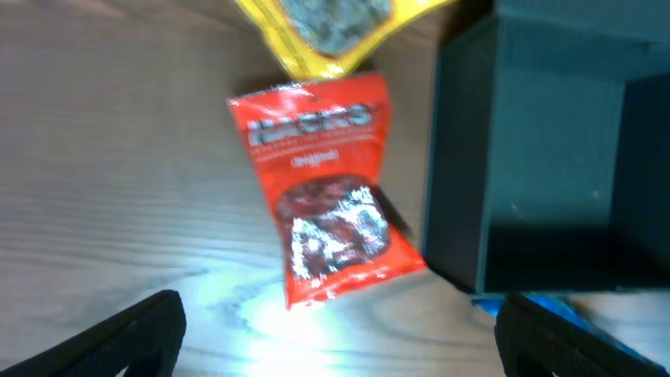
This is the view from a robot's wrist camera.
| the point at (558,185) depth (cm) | 32 |
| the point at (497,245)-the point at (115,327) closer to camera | point at (115,327) |
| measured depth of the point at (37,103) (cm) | 23 |
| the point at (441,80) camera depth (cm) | 28 |
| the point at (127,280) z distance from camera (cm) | 25 |
